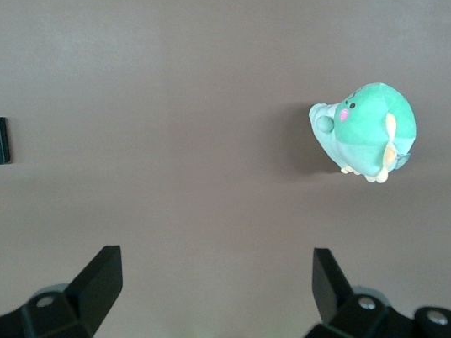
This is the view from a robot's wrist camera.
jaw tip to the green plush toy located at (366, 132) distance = 12.1 inches
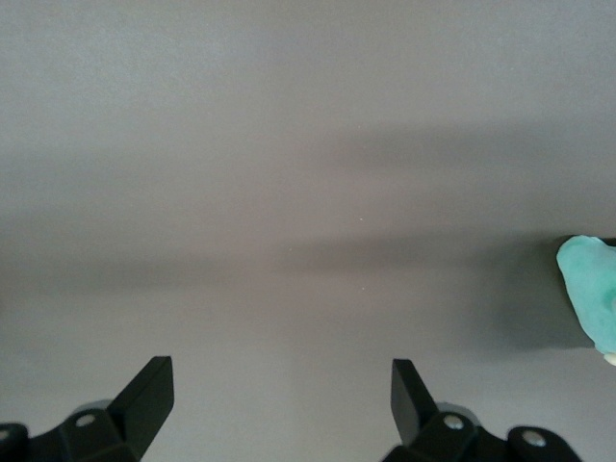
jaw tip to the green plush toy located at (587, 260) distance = 11.3 inches
